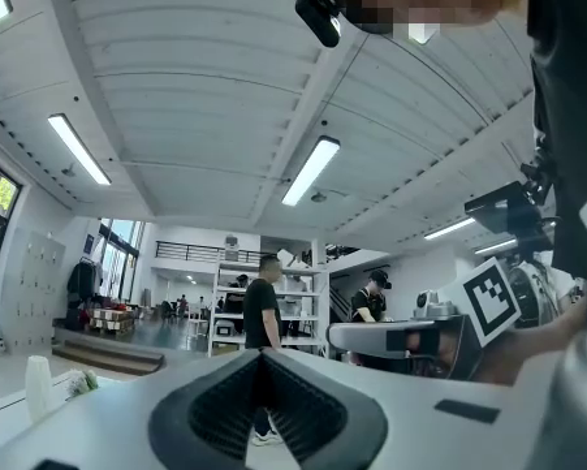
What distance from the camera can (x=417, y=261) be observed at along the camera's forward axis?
5.393m

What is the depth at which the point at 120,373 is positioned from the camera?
1.642 m

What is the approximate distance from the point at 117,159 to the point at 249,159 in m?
1.590

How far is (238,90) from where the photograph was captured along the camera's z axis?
143.2 centimetres

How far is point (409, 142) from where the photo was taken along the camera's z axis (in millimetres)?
2009

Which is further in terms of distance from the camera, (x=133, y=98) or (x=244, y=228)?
(x=244, y=228)

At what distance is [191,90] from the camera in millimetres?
1346

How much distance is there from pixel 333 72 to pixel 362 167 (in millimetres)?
1379

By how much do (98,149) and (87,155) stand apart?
539 mm

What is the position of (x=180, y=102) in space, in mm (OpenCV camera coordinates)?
(-971, -1247, 1422)

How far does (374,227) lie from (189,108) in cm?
390.6

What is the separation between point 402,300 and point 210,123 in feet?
20.729

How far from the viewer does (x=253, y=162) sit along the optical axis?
2.331 metres

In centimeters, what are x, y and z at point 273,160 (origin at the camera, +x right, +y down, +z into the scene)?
(-21.0, -87.6, 224.3)

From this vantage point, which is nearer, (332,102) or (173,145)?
(332,102)

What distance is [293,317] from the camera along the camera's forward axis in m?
3.054

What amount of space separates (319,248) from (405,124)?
2.726 m

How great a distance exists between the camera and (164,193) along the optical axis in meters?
2.768

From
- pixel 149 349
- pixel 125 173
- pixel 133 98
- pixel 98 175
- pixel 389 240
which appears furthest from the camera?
pixel 389 240

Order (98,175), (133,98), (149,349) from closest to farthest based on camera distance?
(133,98) → (98,175) → (149,349)

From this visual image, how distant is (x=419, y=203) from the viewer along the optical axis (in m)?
3.226

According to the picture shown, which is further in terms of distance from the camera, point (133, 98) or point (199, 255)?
point (199, 255)

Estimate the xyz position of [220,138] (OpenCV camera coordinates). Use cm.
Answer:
(-75.2, -106.3, 192.2)
